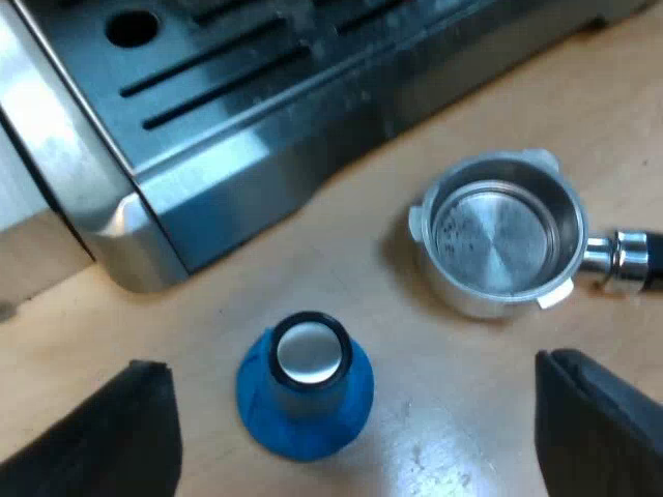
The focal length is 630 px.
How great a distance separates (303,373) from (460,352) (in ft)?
0.319

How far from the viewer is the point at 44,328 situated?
0.242 meters

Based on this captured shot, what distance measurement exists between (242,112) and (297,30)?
0.041m

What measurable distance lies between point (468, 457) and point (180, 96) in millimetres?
167

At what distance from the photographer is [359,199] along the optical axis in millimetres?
272

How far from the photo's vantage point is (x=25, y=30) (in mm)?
225

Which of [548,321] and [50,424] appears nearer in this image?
[50,424]

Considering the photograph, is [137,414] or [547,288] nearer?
[137,414]

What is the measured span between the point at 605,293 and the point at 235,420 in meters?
0.159

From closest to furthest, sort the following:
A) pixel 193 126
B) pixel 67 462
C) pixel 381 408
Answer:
pixel 67 462, pixel 193 126, pixel 381 408

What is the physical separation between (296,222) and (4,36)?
126 mm

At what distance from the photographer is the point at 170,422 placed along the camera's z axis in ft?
0.379

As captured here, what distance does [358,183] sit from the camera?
0.903 feet

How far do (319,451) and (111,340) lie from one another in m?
0.091

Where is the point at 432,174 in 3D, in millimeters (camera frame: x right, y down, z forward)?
(41, -40, 279)

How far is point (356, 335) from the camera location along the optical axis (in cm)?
25.0

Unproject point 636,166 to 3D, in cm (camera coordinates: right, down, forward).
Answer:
(13.5, -4.5, 28.9)

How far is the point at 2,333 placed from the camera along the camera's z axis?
0.789 ft

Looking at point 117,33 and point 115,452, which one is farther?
point 117,33

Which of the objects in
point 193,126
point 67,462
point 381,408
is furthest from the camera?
point 381,408

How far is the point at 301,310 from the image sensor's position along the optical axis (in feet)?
0.828

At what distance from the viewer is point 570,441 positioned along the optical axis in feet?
0.344

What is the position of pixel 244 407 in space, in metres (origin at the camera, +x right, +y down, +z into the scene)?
(-0.034, 0.051, 0.225)
